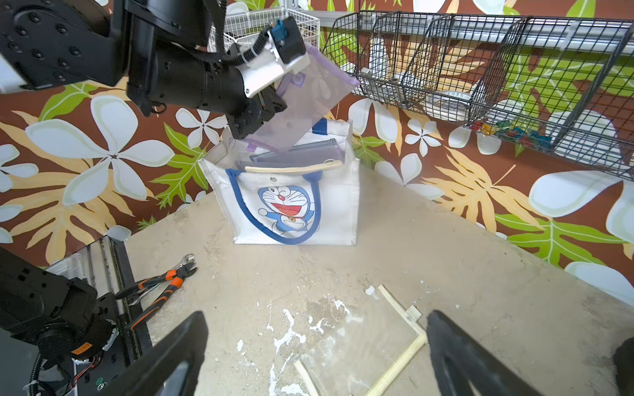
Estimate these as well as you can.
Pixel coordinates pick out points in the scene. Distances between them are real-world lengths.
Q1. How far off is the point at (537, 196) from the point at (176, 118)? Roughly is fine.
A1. Approx. 0.89 meters

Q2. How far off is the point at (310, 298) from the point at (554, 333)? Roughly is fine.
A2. Approx. 0.44 meters

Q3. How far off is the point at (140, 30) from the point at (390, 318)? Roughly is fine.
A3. Approx. 0.52 meters

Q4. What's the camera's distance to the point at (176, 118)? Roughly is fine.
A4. Approx. 0.62 meters

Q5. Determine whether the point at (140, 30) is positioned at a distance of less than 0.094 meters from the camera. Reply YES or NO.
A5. NO

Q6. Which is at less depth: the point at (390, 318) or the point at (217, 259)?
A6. The point at (390, 318)

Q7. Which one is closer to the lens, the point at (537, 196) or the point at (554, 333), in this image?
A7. The point at (554, 333)

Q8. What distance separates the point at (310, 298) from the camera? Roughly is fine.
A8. Approx. 0.47 meters

